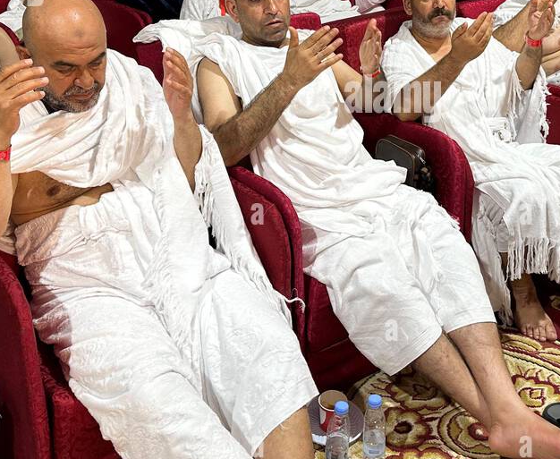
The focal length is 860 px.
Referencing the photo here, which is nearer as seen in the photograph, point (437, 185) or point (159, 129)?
point (159, 129)

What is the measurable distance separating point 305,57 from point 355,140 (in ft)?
1.43

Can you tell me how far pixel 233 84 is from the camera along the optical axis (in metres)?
2.80

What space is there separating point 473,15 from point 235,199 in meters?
1.60

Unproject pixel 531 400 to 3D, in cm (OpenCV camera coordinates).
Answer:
(77, 52, 263)

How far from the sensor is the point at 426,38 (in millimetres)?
3157

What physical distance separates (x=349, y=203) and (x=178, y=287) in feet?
2.15

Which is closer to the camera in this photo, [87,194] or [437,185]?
[87,194]

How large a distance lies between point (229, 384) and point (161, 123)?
731mm

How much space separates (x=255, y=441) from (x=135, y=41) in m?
1.53

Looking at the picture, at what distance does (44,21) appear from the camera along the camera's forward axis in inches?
84.2

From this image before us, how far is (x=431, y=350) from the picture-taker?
2.46 meters

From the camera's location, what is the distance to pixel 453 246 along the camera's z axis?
260 cm

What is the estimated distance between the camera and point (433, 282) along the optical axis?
8.42 ft

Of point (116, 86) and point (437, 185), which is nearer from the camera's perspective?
point (116, 86)

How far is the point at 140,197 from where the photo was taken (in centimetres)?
240

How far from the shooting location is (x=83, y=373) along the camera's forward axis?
212cm

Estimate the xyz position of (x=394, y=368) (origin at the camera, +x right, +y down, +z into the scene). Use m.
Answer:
(0.33, 0.40, 2.50)

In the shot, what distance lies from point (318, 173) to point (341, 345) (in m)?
0.54

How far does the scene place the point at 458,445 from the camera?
98.1 inches

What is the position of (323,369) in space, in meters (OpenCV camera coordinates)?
(0.14, 0.42, 2.69)
